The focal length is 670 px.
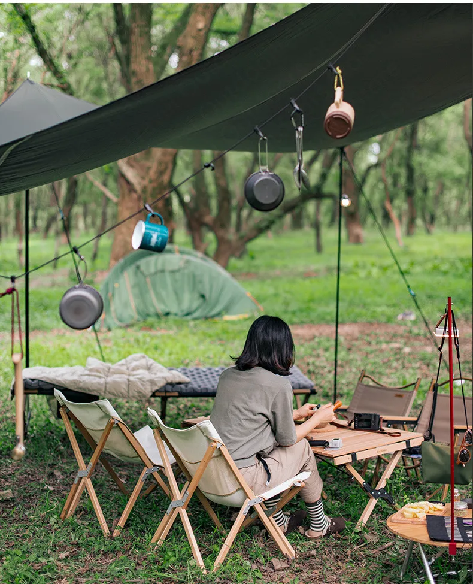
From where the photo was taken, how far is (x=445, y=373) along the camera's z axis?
7355mm

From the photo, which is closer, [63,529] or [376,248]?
[63,529]

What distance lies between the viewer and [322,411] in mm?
3631

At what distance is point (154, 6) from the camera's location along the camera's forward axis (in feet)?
44.7

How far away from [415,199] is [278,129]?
23.0 meters

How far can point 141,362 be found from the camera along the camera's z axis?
16.9 ft

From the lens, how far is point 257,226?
1442cm

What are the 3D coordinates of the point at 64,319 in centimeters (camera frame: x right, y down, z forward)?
(-115, 18, 448)

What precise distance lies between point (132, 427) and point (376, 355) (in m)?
3.86

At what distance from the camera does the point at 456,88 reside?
425 cm

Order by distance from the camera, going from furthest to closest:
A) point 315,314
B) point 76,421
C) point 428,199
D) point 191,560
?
1. point 428,199
2. point 315,314
3. point 76,421
4. point 191,560

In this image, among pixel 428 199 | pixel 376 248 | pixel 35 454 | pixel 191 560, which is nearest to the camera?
pixel 191 560

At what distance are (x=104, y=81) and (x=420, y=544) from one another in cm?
1709

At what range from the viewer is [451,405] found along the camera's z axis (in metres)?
2.52

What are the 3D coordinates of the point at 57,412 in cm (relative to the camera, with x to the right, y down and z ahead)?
(-135, 91, 507)

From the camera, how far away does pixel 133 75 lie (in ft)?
34.4

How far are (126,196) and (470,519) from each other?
899cm

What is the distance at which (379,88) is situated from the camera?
4.23 meters

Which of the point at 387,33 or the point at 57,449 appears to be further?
the point at 57,449

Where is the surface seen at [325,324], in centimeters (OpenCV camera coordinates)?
(136, 50, 1031)

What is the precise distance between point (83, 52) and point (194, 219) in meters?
4.31

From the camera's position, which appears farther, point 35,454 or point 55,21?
point 55,21

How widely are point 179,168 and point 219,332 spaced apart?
14670mm
